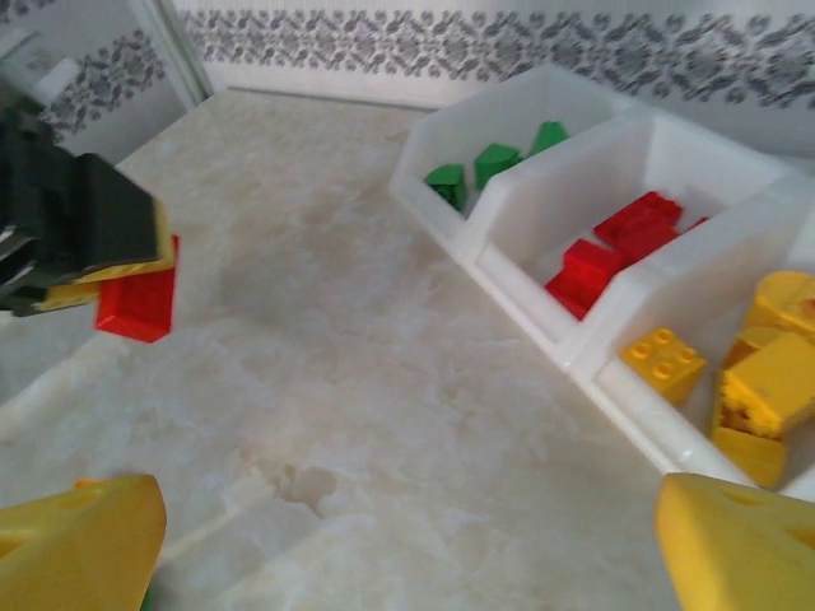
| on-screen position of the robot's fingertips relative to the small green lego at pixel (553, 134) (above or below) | below |
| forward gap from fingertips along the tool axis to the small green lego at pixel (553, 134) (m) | 0.332 |
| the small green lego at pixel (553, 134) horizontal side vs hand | right |
